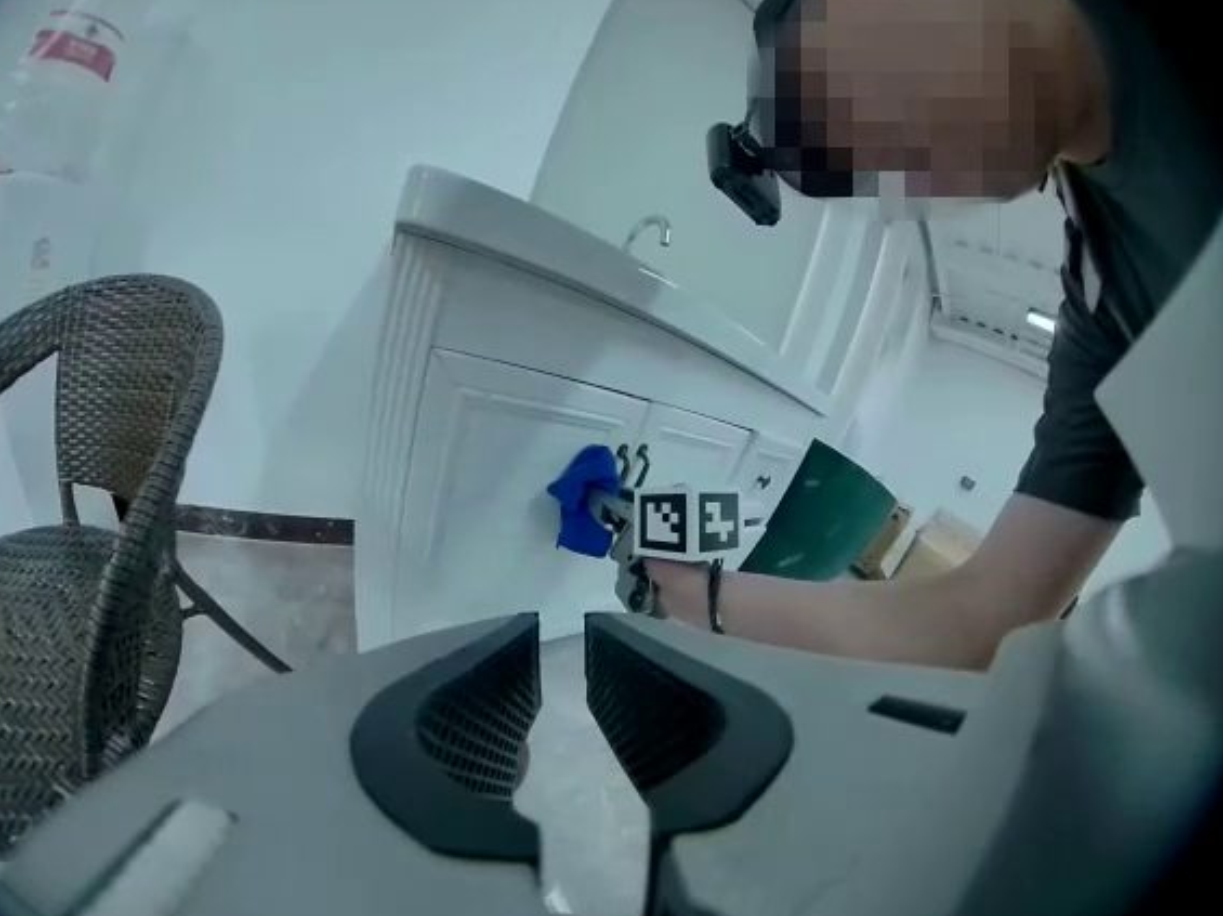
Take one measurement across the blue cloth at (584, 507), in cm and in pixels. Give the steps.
Real span ~ 14.0 cm
Opposite edges: (584, 449), (584, 553)
Span in pixels = 553 - 449 = 104 px
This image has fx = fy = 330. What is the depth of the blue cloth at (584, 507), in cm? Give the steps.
Distance from the camera = focal length * real span / span in pixels = 330 * 14.0 / 104 = 44.4 cm
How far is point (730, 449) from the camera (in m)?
0.583
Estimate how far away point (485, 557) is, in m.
0.425
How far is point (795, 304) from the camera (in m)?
1.504
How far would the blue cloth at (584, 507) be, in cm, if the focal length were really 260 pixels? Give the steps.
Distance from the camera = focal length * real span / span in pixels = 260 * 14.0 / 104 = 35.0 cm
